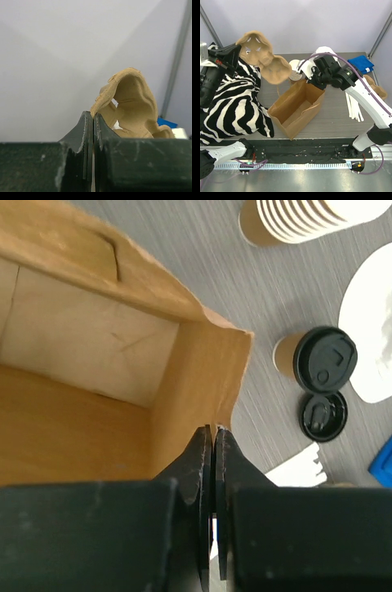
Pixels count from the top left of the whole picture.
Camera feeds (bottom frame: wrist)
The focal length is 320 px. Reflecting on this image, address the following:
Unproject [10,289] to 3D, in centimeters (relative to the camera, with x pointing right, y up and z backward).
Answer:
(-19.8, 11.4, -35.6)

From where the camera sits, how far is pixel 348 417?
0.534 meters

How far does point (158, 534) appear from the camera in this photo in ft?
0.114

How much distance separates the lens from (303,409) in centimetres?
49.2

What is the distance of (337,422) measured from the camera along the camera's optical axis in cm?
50.8

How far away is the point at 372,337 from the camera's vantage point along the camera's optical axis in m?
0.469

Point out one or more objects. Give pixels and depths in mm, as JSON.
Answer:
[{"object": "table", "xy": [229, 274], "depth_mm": 432}]

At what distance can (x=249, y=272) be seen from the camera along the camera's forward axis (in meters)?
0.438

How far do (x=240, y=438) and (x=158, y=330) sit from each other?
206mm

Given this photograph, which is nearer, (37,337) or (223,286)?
(37,337)

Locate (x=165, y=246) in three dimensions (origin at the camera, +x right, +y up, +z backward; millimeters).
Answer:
(-38, 189, -406)

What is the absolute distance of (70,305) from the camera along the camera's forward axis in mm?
374

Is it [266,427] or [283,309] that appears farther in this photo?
[266,427]

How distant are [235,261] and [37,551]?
45.0 centimetres

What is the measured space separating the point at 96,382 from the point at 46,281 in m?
0.125

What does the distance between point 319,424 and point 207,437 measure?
0.435m

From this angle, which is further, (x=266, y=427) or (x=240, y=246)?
(x=266, y=427)

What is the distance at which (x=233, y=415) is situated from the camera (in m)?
0.479
